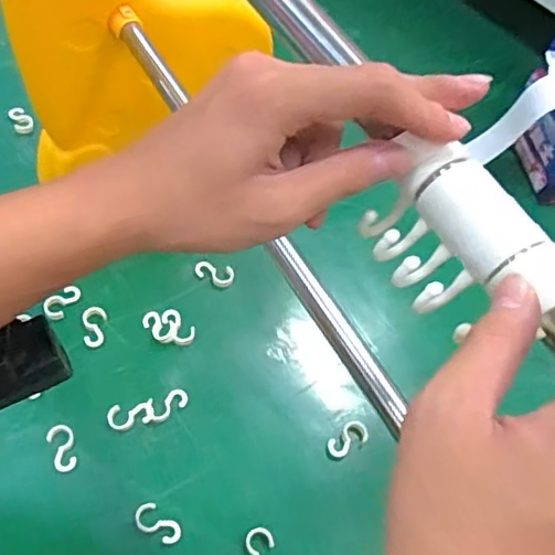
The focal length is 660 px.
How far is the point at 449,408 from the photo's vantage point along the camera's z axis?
0.669 feet

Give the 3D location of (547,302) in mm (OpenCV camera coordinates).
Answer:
(90, 9, 230)

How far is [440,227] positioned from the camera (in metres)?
0.282

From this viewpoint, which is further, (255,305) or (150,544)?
(255,305)

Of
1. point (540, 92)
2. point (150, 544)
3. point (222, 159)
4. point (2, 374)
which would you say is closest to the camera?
point (222, 159)

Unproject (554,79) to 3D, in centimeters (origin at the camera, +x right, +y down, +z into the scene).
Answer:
(43.1, -31.1, 107.7)

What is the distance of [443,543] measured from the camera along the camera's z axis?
0.631ft

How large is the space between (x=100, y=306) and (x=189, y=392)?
190 millimetres

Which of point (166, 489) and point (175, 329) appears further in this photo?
point (175, 329)

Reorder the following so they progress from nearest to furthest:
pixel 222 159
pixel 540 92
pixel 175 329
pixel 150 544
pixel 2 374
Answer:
1. pixel 222 159
2. pixel 2 374
3. pixel 150 544
4. pixel 175 329
5. pixel 540 92

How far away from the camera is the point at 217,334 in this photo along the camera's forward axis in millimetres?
949

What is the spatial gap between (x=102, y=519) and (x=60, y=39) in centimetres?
57.2

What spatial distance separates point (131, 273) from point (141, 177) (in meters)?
0.735

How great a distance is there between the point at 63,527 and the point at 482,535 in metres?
0.712

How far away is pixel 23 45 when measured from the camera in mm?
706

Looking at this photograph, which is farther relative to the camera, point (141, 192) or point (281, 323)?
point (281, 323)

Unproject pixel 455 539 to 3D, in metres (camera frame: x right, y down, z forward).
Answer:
(0.050, 0.074, 0.192)

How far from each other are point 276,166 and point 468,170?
7.8 cm

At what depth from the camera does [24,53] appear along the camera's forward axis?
715mm

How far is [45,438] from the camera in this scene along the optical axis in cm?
82.5

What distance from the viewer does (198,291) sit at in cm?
98.9

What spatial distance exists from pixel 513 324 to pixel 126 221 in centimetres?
15.2

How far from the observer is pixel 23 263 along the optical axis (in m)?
0.266
